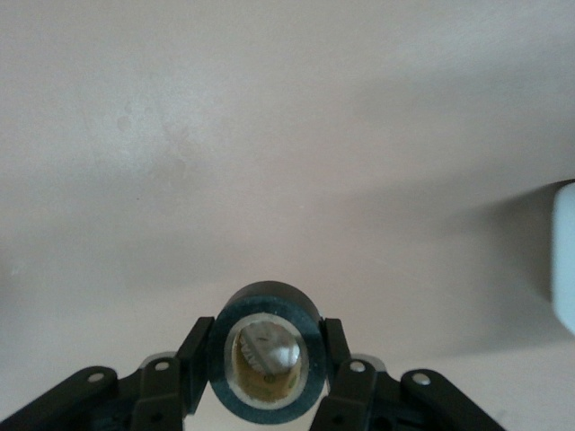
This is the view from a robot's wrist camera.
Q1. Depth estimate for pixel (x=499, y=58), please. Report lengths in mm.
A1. It's 278 millimeters away.

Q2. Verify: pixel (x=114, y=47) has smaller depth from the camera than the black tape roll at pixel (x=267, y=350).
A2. no

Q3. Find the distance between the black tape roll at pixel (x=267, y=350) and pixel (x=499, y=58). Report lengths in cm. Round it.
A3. Straight line: 29 centimeters.

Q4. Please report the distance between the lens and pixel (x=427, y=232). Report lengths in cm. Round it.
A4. 33 centimeters from the camera.

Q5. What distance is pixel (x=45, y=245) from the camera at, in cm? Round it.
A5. It's 37 centimeters away.

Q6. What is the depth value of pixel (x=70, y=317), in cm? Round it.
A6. Approximately 40 centimeters.

